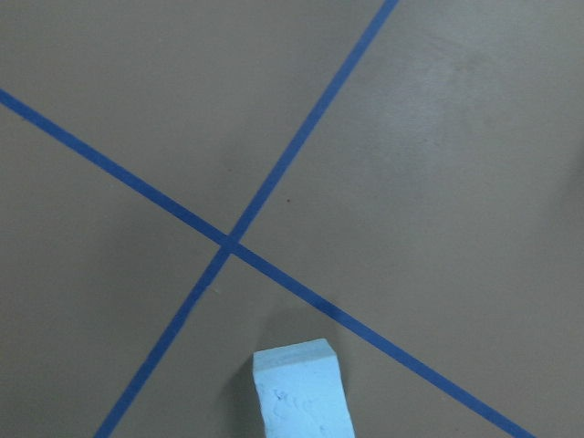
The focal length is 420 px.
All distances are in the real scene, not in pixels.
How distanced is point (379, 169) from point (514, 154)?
121 mm

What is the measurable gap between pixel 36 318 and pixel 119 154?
145 millimetres

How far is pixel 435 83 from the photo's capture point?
366 millimetres

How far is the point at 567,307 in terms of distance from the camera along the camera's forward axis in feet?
1.181

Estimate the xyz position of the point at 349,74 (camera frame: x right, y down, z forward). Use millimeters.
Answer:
(49, -123, 361)

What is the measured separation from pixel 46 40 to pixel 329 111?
242 mm

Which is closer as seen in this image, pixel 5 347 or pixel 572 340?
pixel 5 347

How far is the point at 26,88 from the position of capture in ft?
1.122

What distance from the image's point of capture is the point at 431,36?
369mm

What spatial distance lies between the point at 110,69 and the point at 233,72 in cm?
10.0

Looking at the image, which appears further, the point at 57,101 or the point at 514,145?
the point at 514,145

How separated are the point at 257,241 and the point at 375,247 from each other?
0.098 metres

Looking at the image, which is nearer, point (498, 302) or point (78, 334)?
point (78, 334)

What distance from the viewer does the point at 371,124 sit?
14.16 inches

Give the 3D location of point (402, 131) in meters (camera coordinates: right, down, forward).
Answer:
(0.095, -0.074, 0.361)

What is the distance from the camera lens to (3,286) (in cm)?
33.0

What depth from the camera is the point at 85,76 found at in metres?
0.346

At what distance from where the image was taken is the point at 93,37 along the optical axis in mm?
348

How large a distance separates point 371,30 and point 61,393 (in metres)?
0.392

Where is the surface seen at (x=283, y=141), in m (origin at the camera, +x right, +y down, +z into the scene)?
(-0.007, -0.064, 0.353)

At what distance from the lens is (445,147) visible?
0.363 metres
